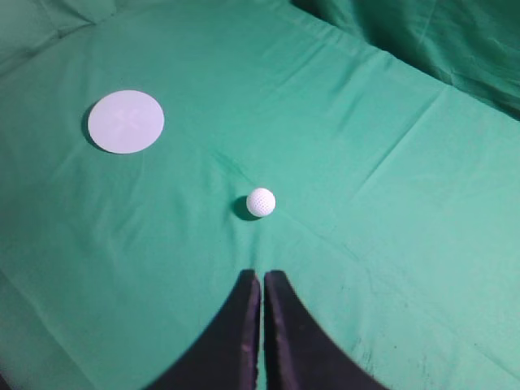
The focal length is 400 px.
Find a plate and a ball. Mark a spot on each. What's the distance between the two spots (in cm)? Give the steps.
Plate: pixel (127, 121), depth ≈ 66.1 cm
Ball: pixel (261, 202), depth ≈ 54.3 cm
Offset in the image plane ≈ 25.6 cm
Depth offset = 66.1 - 54.3 = 11.8 cm
Total distance = sqrt(offset in the image plane^2 + depth offset^2) = sqrt(25.6^2 + 11.8^2) = 28.2 cm
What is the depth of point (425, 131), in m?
0.636
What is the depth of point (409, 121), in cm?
64.7
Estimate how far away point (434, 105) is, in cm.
66.3
